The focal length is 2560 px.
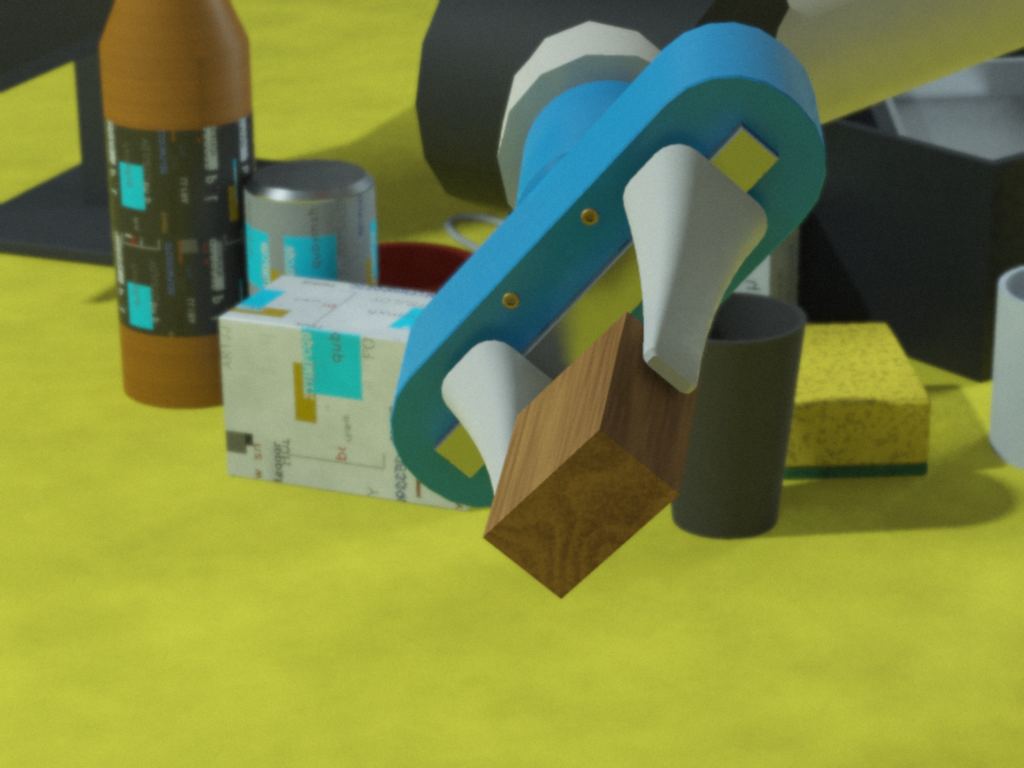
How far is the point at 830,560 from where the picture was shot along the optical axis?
114.9 cm

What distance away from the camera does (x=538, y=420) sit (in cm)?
64.7

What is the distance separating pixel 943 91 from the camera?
159.3 cm

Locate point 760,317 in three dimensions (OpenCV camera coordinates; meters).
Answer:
(0.115, -0.031, 1.186)

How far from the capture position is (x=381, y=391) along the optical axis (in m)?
1.199

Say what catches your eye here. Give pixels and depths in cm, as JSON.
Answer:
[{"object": "cup", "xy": [742, 419], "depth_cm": 114.4}, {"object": "block", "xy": [590, 461], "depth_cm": 60.3}]

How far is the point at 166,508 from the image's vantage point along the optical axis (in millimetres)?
1212

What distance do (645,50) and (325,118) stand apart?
1.058m

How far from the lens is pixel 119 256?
1320 mm

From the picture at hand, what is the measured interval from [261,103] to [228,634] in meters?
0.891

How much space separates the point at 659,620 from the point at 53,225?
25.51 inches

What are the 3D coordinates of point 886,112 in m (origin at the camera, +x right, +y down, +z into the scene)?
(0.225, -0.163, 1.537)

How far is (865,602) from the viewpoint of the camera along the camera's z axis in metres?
1.109

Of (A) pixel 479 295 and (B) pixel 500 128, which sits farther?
(B) pixel 500 128

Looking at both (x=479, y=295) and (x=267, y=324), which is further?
(x=267, y=324)

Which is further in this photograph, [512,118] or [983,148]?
[983,148]

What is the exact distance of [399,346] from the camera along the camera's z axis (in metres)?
1.187

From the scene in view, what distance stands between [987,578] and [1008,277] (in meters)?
0.191
